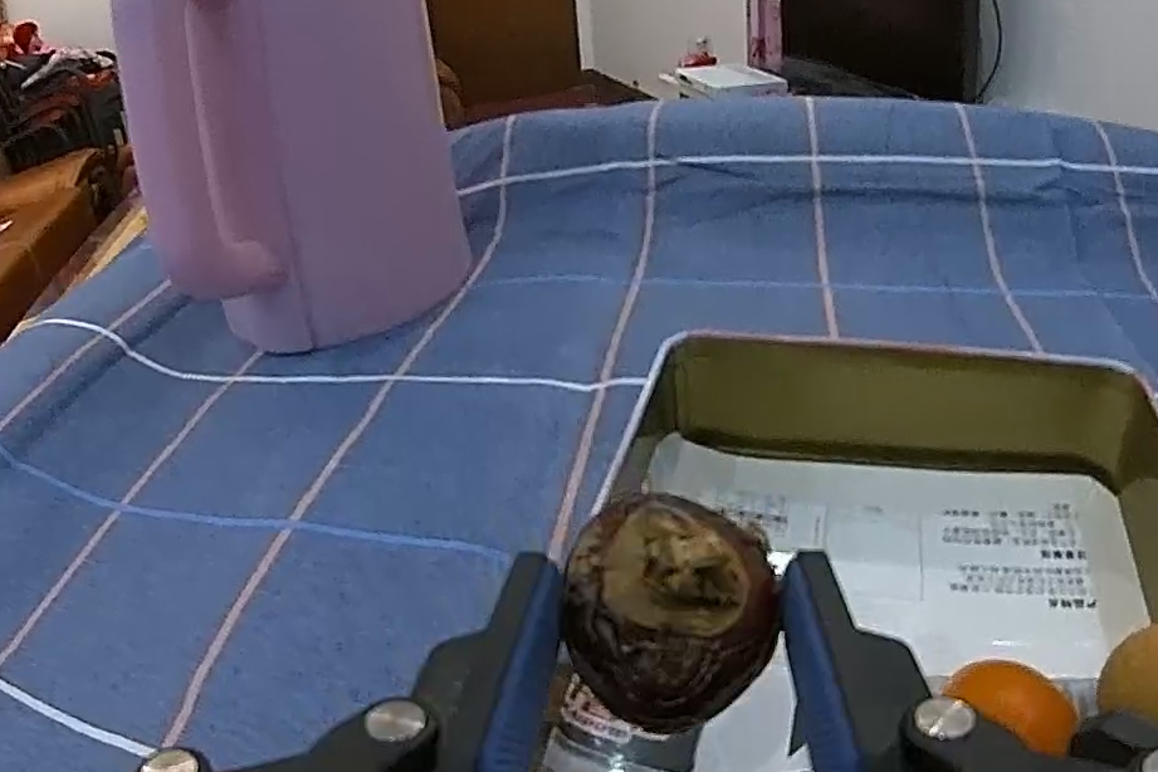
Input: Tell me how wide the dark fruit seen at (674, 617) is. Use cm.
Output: 3.7 cm
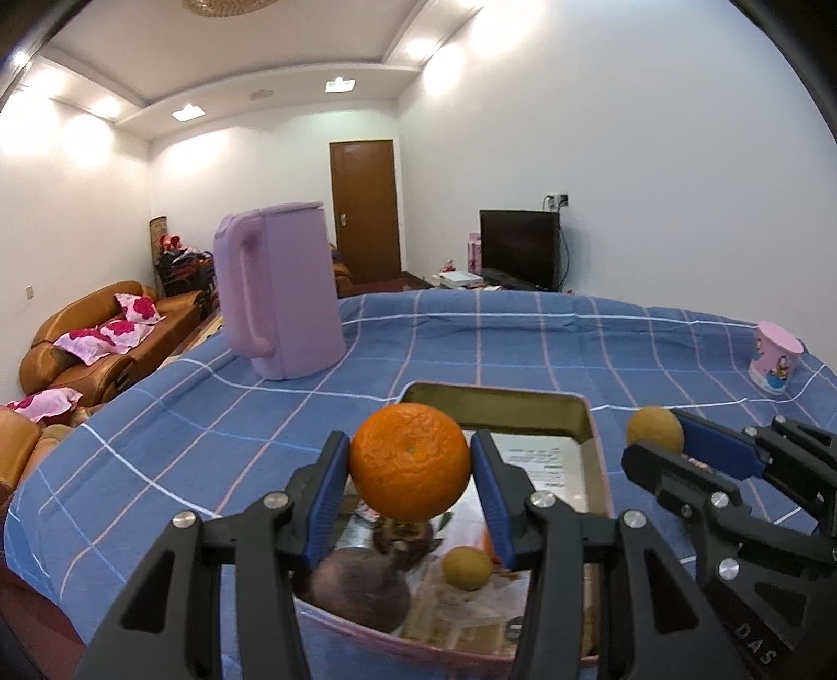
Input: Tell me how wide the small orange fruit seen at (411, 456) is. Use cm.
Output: 4.2 cm
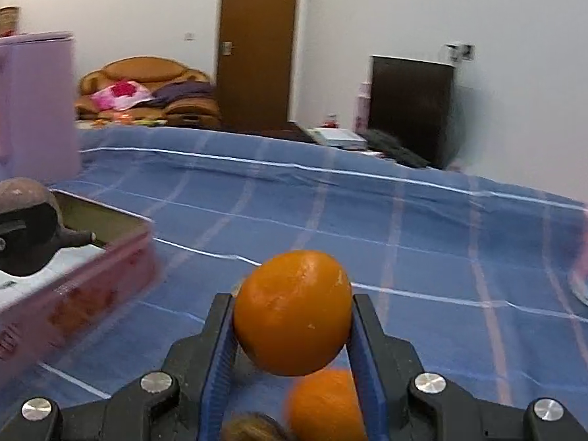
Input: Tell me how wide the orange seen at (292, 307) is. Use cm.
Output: 3.2 cm
